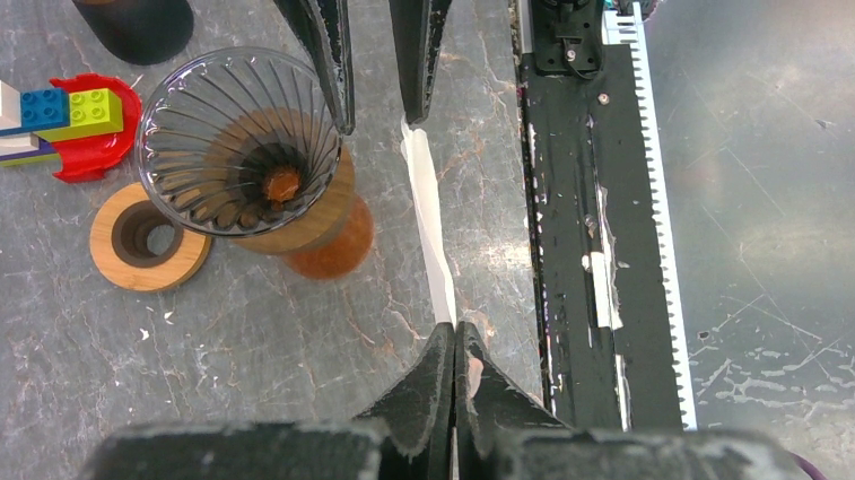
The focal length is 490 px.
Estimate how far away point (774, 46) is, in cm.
50.5
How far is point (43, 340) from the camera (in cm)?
42.5
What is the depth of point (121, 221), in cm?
42.2
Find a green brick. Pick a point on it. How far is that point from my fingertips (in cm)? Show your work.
Where the fingertips would meet: pixel (455, 333), depth ≈ 14.9 cm
Green brick: pixel (93, 104), depth ≈ 41.7 cm
Ahead = object depth − fingertip depth = 41.7 − 14.9 = 26.8 cm
Right of the fingertips ≈ -31.6 cm
Down from the fingertips ≈ -16.4 cm
Total distance = √(ahead² + right² + down²) = √(26.8² + (-31.6)² + (-16.4)²) = 44.6 cm
